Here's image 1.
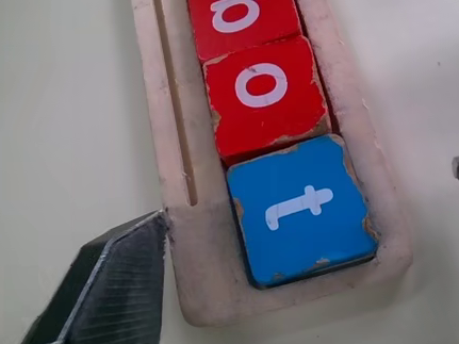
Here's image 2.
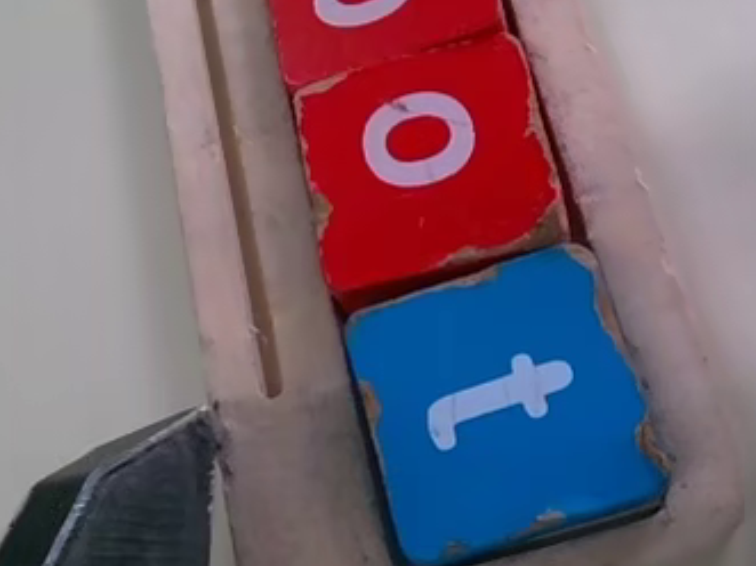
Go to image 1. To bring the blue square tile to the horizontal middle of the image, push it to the left.
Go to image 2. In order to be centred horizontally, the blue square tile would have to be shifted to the left.
